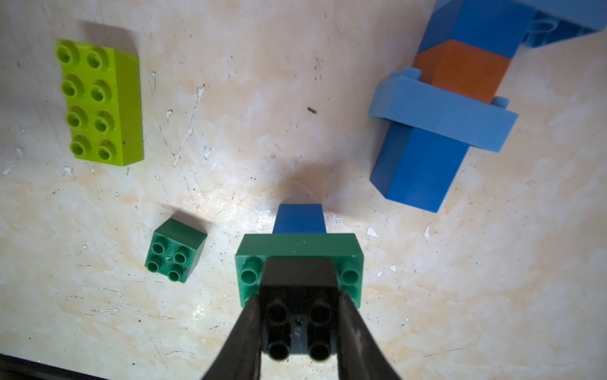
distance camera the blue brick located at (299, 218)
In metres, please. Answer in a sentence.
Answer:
Along the camera's viewing axis, the blue brick located at (299, 218) is 0.139 metres out.
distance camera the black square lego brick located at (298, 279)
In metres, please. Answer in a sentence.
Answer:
Along the camera's viewing axis, the black square lego brick located at (298, 279) is 0.086 metres out.
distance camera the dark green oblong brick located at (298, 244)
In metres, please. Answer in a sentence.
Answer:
Along the camera's viewing axis, the dark green oblong brick located at (298, 244) is 0.109 metres out.
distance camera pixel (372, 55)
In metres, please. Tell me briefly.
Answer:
Along the camera's viewing axis, pixel (372, 55) is 0.129 metres out.
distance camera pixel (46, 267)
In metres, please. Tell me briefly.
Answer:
Along the camera's viewing axis, pixel (46, 267) is 0.186 metres out.
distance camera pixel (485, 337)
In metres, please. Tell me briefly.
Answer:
Along the camera's viewing axis, pixel (485, 337) is 0.187 metres out.
